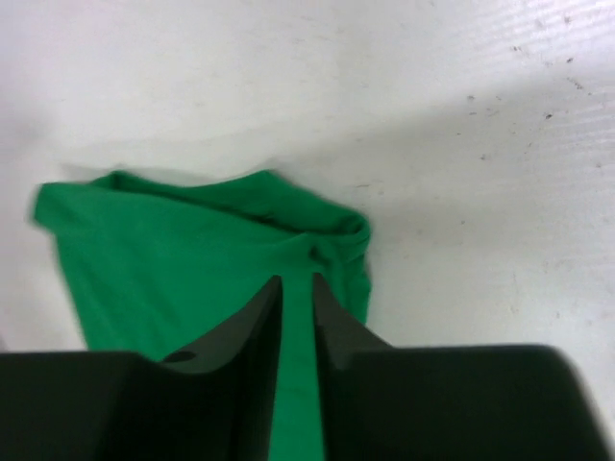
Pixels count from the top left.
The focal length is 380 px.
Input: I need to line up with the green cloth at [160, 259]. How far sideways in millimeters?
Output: Left 89 mm.
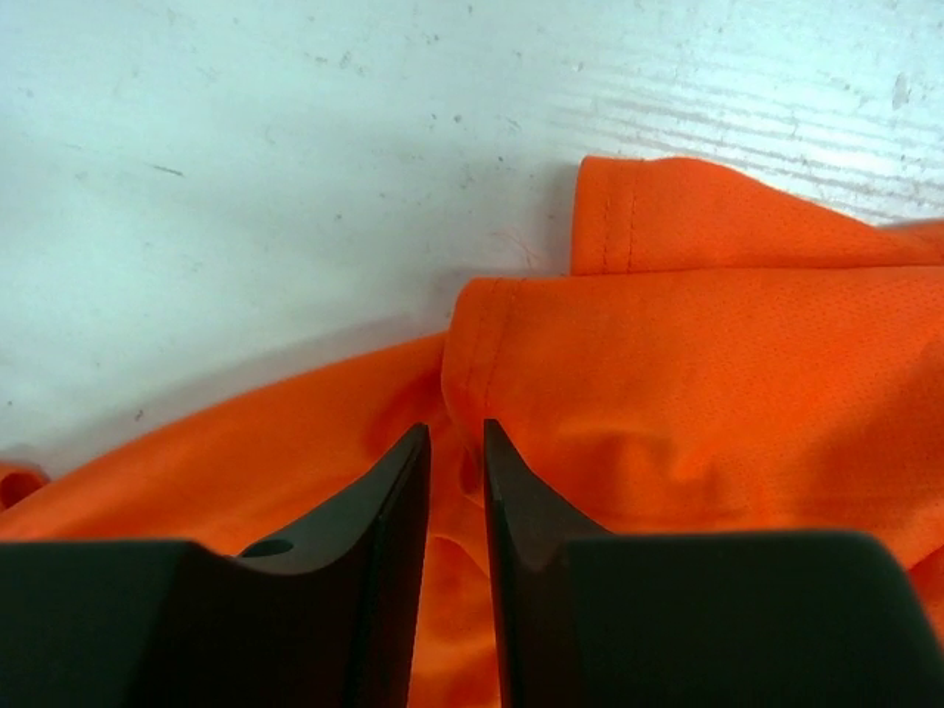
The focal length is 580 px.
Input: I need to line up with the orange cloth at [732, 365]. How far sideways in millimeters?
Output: Right 67 mm.
